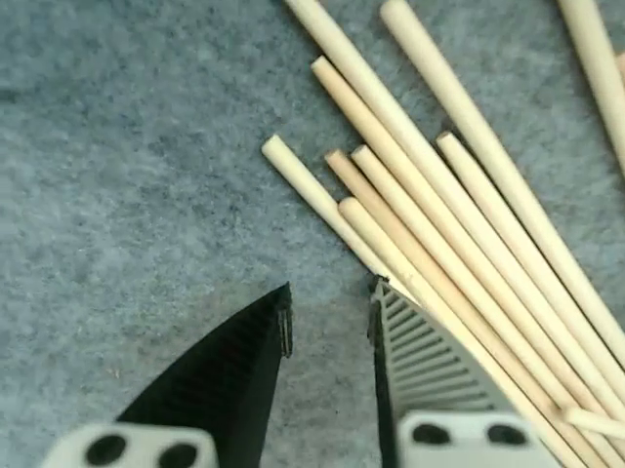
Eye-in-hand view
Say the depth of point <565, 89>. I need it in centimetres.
10.1
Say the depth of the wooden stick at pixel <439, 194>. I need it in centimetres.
11.1
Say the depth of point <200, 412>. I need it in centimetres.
8.1
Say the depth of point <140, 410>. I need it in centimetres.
8.1
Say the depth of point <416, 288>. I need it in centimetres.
12.3
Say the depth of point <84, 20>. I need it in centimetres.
9.8
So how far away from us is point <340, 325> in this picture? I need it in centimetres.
13.4
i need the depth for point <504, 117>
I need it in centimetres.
10.5
